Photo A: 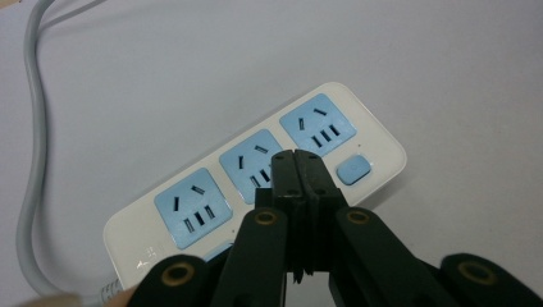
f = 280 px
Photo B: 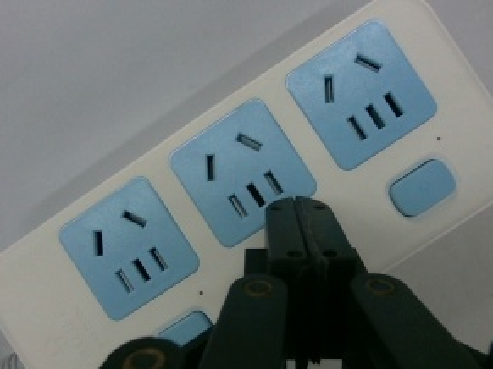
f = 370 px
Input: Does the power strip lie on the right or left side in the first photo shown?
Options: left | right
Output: left
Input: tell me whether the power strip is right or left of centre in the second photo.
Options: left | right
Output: right
